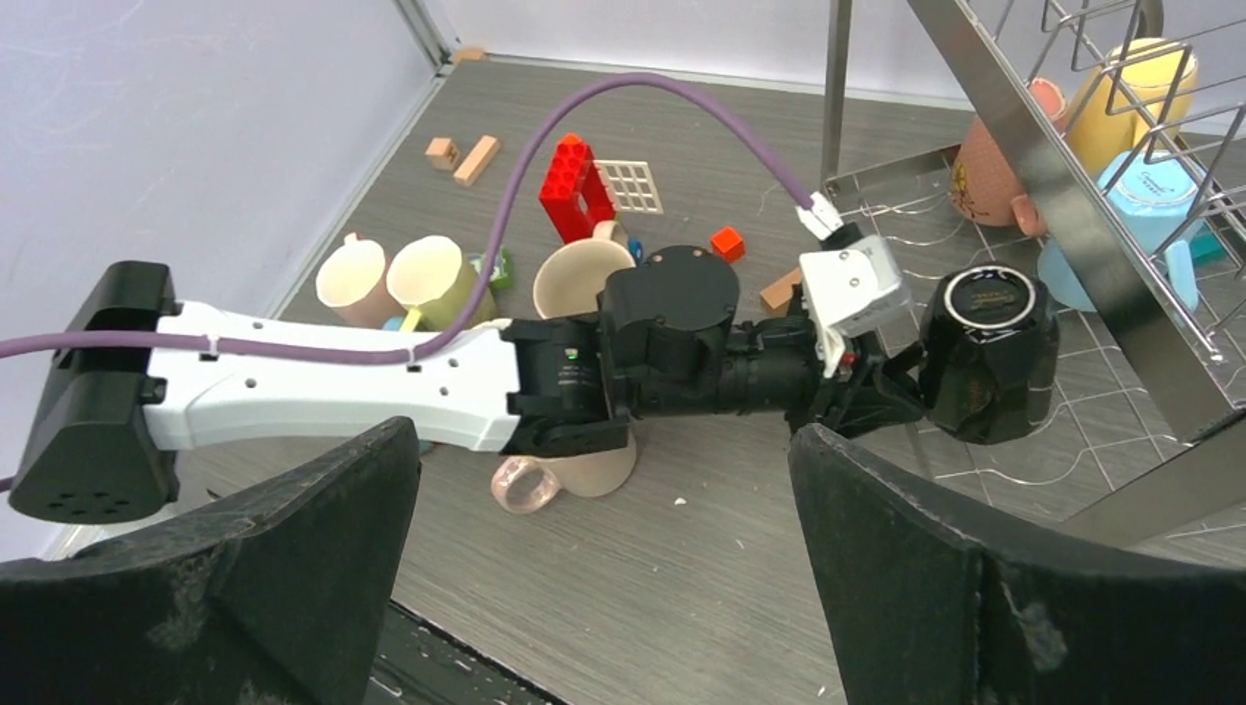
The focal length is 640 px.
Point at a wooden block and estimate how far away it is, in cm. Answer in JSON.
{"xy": [487, 147], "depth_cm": 84.5}
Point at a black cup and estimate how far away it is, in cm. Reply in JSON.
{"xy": [988, 326], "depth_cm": 37.1}
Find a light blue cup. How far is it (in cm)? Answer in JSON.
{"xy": [1152, 191], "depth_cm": 42.5}
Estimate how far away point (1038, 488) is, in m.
0.51
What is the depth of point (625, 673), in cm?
52.6
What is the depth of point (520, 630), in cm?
56.4
